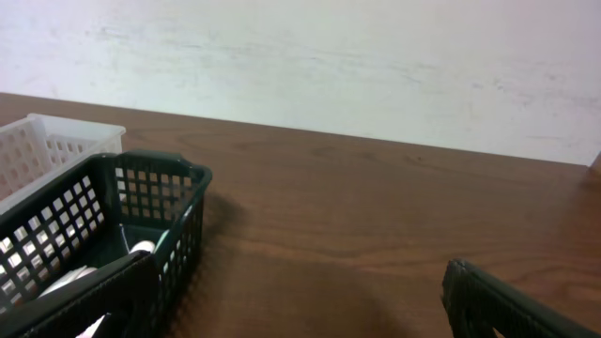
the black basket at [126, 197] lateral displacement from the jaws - Left by 7.2 inches.
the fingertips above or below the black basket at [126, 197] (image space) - Below.
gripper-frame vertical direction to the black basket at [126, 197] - Down.
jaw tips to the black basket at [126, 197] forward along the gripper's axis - 8.1 inches.
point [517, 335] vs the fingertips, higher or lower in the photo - Lower.
